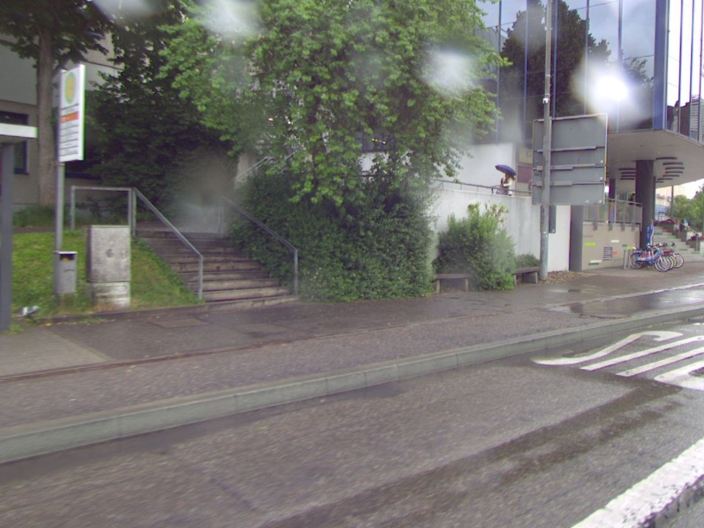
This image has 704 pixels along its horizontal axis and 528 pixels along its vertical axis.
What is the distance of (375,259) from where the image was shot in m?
13.1

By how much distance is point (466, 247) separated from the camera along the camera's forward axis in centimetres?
1638

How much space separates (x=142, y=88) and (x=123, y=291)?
9.96m

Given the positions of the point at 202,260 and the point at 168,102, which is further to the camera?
the point at 168,102

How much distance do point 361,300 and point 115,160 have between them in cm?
941

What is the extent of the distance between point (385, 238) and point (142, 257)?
16.4 ft

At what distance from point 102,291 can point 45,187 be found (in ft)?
26.3

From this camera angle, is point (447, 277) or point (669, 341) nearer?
point (669, 341)

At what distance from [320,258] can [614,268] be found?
52.7 ft

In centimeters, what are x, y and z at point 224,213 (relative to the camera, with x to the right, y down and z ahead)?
(-287, -110, 1385)

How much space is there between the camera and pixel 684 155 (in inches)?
1116

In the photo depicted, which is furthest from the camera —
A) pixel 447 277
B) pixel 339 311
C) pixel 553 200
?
pixel 553 200

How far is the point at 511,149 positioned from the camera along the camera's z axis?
79.6 ft

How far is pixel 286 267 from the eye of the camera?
12.3 m

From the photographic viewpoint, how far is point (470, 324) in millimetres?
9718

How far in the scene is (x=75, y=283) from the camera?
32.5 ft

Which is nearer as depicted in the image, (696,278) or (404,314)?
(404,314)

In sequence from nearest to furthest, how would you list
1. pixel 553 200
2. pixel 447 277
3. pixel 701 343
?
pixel 701 343 → pixel 447 277 → pixel 553 200

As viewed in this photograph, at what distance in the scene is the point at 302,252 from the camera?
1223 cm

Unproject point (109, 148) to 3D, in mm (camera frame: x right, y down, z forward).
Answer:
(-7361, -3384, 18565)

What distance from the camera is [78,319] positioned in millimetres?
8958

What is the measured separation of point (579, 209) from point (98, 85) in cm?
1701

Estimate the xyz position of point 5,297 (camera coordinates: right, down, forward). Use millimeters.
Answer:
(-5239, 471, 9371)
